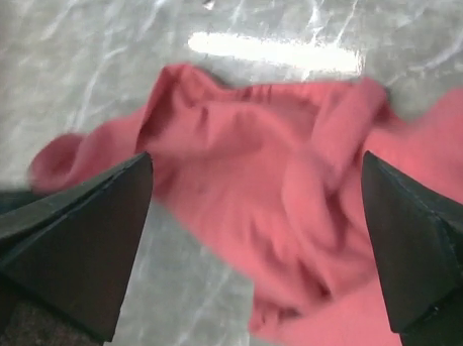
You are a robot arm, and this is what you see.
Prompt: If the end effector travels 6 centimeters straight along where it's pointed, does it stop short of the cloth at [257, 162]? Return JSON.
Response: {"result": true}

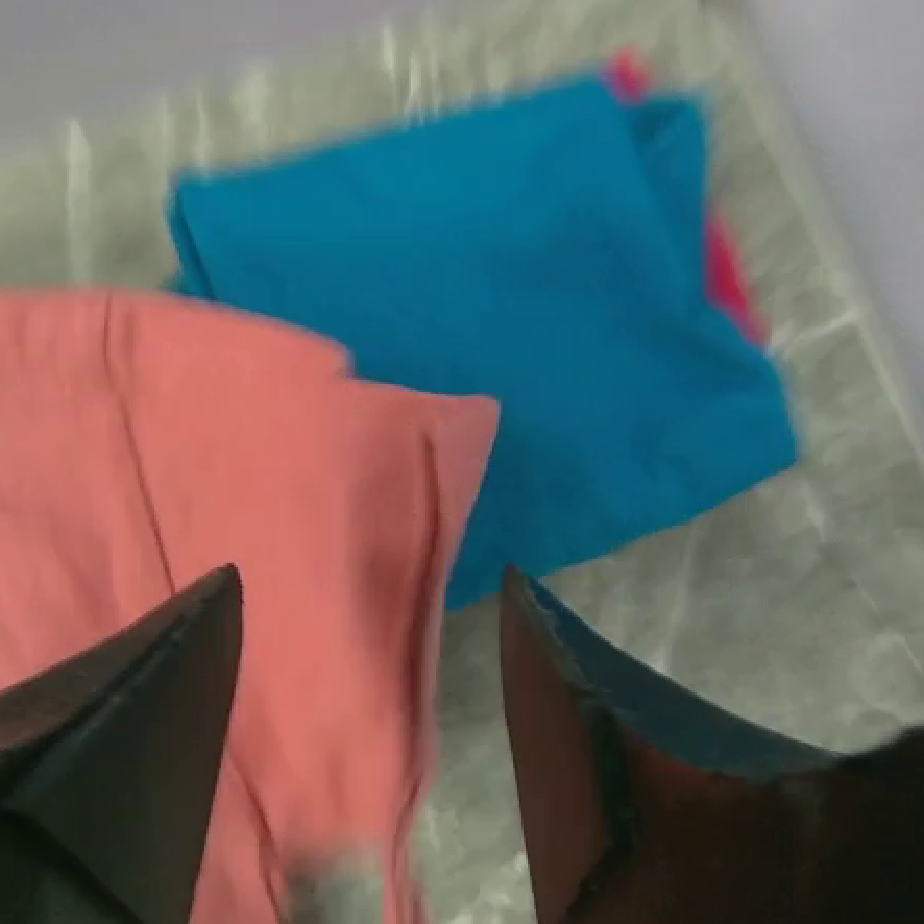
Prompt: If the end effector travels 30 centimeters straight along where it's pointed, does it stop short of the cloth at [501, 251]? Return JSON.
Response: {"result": false}

